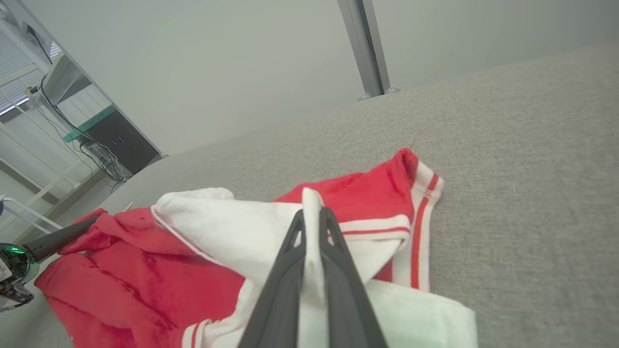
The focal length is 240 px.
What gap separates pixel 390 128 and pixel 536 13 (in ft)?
1.513

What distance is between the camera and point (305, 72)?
649 mm

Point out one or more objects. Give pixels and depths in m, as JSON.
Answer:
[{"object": "grey metal post", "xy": [365, 49], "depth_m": 0.567}, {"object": "white sleeve", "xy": [227, 231], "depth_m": 0.126}]

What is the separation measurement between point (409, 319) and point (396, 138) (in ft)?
0.525

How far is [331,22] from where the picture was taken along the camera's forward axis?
1.804 ft

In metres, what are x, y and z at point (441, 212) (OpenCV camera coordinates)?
(0.081, 0.014, 0.140)

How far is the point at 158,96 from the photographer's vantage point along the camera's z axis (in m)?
0.896

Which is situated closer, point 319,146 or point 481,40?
point 319,146

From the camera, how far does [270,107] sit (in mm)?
765

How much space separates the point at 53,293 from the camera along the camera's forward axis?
9.54 inches

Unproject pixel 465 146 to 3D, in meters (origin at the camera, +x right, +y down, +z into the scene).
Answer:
(0.117, -0.032, 0.172)

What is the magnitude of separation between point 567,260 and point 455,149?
9.9 cm

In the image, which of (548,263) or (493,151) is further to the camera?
(493,151)

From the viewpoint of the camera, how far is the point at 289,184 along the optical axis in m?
0.229

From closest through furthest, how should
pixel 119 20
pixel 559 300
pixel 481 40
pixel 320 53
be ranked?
pixel 559 300 → pixel 481 40 → pixel 320 53 → pixel 119 20

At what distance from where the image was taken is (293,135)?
32.6cm

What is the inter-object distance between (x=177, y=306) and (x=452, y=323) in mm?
169

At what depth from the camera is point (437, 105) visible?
0.769 feet
